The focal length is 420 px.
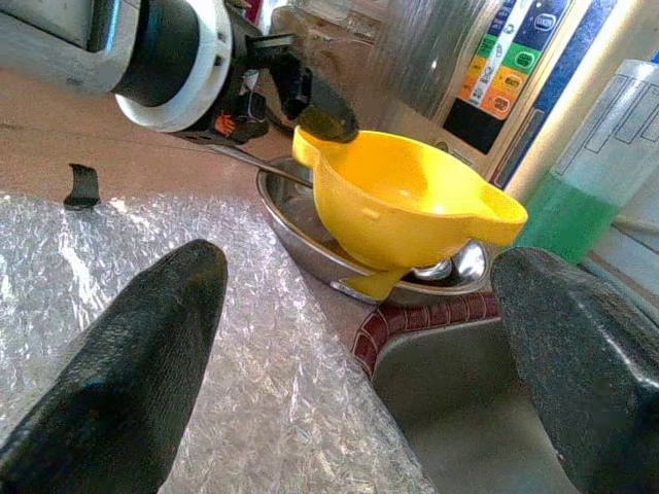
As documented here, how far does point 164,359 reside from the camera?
66 mm

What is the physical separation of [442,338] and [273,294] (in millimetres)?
137

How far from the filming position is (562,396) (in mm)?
74

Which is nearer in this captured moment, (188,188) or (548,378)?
(548,378)

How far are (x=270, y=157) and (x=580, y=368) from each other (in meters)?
0.343

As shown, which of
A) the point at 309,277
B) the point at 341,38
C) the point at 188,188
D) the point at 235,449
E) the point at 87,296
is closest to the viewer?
the point at 235,449

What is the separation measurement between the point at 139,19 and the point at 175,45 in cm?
1.5

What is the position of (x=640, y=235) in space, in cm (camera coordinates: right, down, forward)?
(33.1, -0.2, 43.7)

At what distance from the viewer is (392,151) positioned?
0.297 meters

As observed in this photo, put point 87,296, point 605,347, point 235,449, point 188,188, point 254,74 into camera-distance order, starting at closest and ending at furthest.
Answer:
1. point 605,347
2. point 235,449
3. point 87,296
4. point 254,74
5. point 188,188

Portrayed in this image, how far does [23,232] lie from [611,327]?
20.6cm

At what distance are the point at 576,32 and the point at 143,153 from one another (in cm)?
34.4

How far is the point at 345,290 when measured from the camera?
0.232 m

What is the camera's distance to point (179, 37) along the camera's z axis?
0.529ft

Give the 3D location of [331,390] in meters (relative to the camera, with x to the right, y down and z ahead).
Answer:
(0.001, 0.056, 0.152)

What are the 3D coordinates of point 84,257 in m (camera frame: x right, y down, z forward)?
(-0.101, 0.008, 0.173)

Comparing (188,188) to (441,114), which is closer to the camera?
(188,188)

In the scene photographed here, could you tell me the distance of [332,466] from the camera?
12.7 cm

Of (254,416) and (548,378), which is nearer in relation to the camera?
(548,378)

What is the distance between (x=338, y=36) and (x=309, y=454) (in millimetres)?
377

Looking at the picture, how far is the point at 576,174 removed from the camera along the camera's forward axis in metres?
0.313

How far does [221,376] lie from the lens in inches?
5.62

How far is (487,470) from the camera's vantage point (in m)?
0.363
